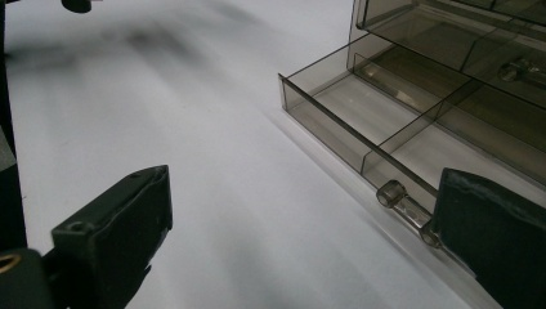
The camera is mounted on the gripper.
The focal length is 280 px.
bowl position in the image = can't see any bowl
